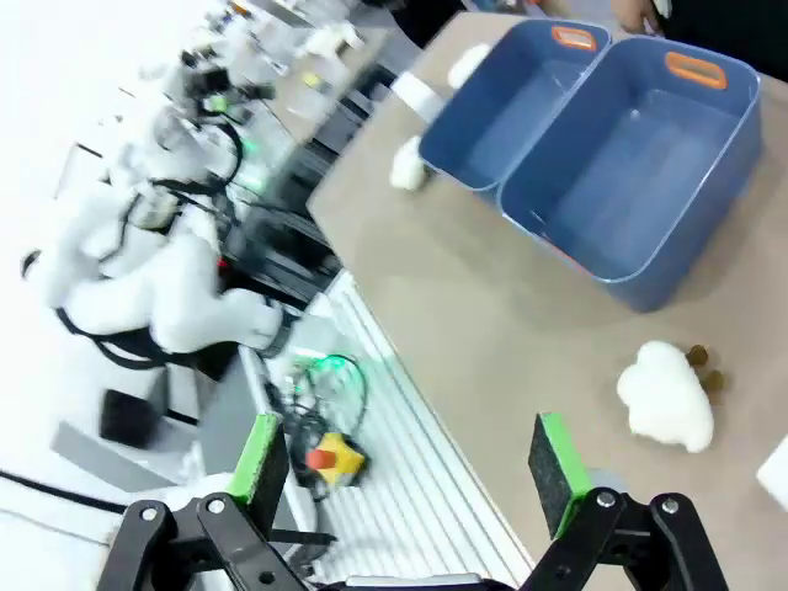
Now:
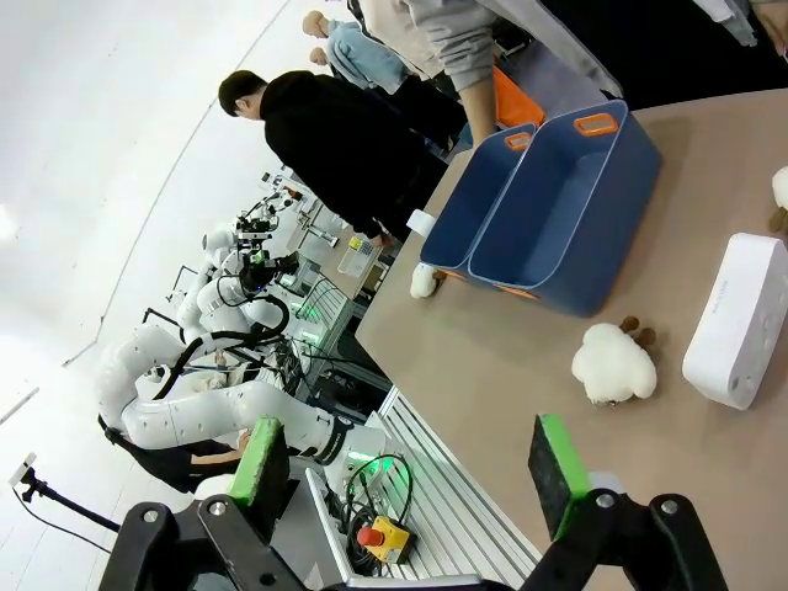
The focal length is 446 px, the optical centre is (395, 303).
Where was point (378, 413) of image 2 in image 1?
[328, 296]
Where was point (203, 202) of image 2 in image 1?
[145, 22]
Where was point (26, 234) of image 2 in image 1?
out of view
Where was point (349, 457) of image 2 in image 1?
[295, 353]
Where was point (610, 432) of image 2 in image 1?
[642, 466]
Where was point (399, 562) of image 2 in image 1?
[349, 484]
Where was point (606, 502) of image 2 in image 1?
on the gripper
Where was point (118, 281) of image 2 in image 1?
[48, 109]
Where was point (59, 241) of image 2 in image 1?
out of view
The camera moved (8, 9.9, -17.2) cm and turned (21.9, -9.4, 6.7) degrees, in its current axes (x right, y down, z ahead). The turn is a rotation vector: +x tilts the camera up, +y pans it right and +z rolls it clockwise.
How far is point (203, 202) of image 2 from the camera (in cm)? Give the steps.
Match in image 1: (145, 22)
Lens distortion: too large to triangulate
Depth ≈ 424.6 cm
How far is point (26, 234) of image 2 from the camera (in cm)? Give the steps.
Match in image 1: out of view, so can't triangulate
Depth ≈ 352.2 cm
